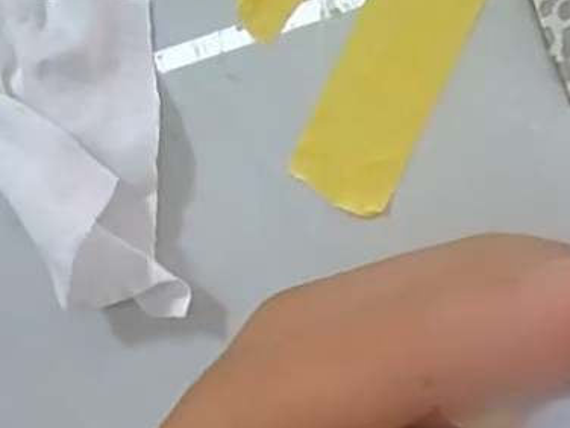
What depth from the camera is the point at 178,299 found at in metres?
0.165

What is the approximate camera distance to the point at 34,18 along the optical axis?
0.165 metres

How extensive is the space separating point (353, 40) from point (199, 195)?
0.133ft

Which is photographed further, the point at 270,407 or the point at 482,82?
the point at 482,82

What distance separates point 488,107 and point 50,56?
3.14 inches

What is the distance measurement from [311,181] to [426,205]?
2.2 cm

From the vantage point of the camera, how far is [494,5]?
167mm

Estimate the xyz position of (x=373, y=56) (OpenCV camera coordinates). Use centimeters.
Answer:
(1.6, -2.9, 17.0)

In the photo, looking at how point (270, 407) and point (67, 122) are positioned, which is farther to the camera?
point (67, 122)

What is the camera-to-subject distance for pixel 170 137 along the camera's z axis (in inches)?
6.69

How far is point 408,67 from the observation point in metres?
0.169

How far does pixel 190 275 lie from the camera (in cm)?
16.9

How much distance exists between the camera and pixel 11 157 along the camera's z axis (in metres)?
0.156

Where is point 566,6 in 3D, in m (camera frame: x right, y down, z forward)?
(0.049, -0.036, 0.166)

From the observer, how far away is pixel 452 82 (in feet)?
0.555

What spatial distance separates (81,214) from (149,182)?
1.7 centimetres

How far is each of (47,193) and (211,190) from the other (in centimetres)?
3.2

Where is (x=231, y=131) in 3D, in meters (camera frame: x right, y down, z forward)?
(-0.010, -0.016, 0.170)

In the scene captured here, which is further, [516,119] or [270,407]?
[516,119]

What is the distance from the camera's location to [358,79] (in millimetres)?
170
